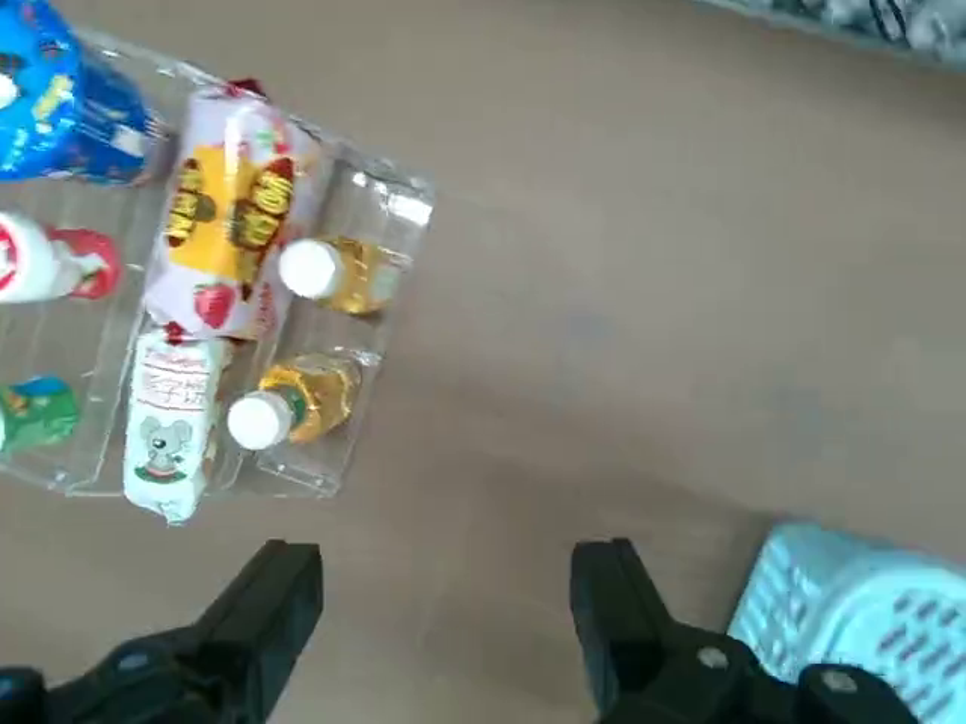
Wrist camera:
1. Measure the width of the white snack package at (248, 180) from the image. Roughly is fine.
10cm.
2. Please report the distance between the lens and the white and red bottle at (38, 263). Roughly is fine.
35cm.
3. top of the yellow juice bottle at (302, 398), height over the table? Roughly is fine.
16cm.
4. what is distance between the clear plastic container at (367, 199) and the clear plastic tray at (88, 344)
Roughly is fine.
28cm.
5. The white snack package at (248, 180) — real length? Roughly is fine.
16cm.
